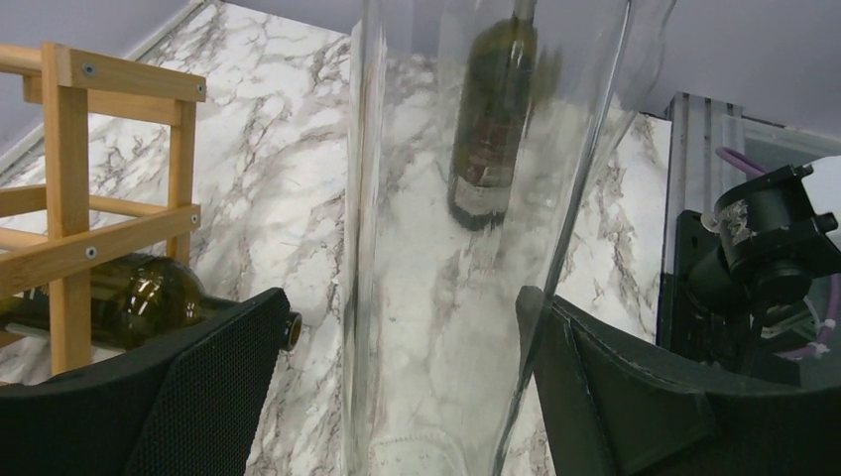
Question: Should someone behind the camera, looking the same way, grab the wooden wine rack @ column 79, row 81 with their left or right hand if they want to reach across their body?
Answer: right

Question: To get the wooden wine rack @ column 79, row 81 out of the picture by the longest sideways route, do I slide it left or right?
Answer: right

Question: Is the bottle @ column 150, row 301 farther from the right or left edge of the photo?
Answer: right

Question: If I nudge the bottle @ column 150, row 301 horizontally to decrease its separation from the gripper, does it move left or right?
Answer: right

